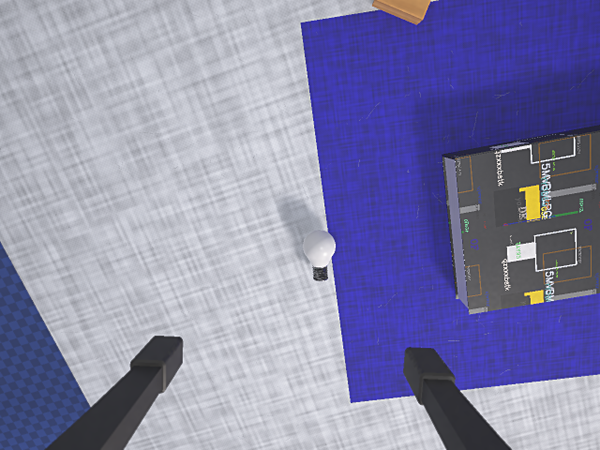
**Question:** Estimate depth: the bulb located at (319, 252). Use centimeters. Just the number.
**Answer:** 33.9

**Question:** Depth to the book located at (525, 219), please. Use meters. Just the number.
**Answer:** 0.327

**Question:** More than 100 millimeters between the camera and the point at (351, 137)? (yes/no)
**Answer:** yes

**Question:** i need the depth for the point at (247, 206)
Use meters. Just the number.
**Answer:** 0.359

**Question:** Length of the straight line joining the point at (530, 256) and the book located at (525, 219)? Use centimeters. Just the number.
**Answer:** 3.3

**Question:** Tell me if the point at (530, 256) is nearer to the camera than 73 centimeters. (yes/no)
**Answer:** yes

